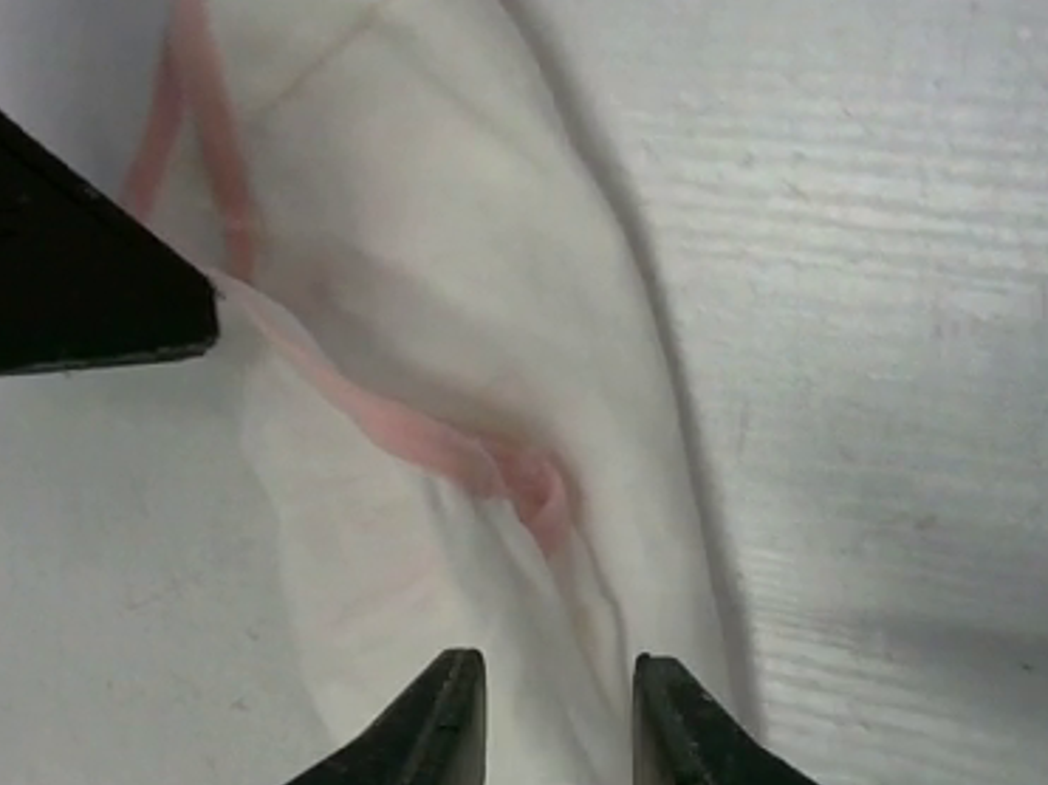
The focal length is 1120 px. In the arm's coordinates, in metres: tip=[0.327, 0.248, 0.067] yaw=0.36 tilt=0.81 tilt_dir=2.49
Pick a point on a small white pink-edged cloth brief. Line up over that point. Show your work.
Small white pink-edged cloth brief: pixel (467, 453)
Where the gripper would land: (705, 562)
Gap right in the image ≈ -0.047 m
Gap up in the image ≈ 0.018 m
Image right, in the arm's axes = (cos(yaw), sin(yaw)) = (cos(0.36), sin(0.36)) = (0.936, 0.352)
Image up, in the arm's axes = (-sin(yaw), cos(yaw)) = (-0.352, 0.936)
Move = gap right × image right + gap up × image up = -0.047 × (0.936, 0.352) + 0.018 × (-0.352, 0.936) = (-0.050, 0.000) m
Target = tip + move = (0.327, 0.248) + (-0.050, 0.000) = (0.277, 0.248) m
Distance to move = √((-0.050)² + 0.000²) = 0.050 m
Already lined up (within 0.02 m)? 0.050 ≥ 0.02, so no
